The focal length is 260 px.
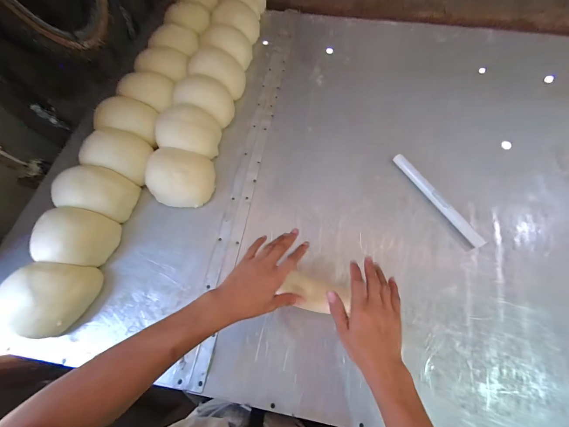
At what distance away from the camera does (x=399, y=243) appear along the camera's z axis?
0.512 meters

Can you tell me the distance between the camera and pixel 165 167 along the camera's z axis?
1.686 feet

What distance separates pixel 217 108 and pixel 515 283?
2.322ft

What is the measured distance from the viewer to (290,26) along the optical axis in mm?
789

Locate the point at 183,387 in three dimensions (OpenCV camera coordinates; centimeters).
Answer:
(-16.2, 27.9, 41.2)

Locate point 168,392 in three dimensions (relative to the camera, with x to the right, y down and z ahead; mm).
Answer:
(-216, 332, 480)

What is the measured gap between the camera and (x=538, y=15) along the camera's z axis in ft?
2.587

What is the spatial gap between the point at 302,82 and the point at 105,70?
0.524 metres

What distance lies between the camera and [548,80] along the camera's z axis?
672 millimetres

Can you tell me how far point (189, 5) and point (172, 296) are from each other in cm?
80.9

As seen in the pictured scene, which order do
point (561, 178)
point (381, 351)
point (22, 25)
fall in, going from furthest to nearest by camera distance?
point (561, 178), point (22, 25), point (381, 351)

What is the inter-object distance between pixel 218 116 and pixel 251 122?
0.079m

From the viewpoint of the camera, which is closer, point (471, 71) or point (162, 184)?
point (162, 184)

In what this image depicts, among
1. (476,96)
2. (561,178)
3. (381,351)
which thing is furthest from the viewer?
(476,96)

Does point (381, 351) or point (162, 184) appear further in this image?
point (162, 184)

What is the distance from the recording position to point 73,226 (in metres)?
0.460

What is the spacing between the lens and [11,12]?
18.03 inches

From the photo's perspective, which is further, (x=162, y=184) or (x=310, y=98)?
(x=310, y=98)

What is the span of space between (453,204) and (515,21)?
72.1cm

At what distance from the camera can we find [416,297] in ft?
1.530

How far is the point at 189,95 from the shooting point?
0.560 metres

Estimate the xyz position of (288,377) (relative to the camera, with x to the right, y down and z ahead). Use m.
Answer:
(0.006, 0.268, 0.420)

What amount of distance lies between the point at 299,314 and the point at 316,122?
44.5 centimetres
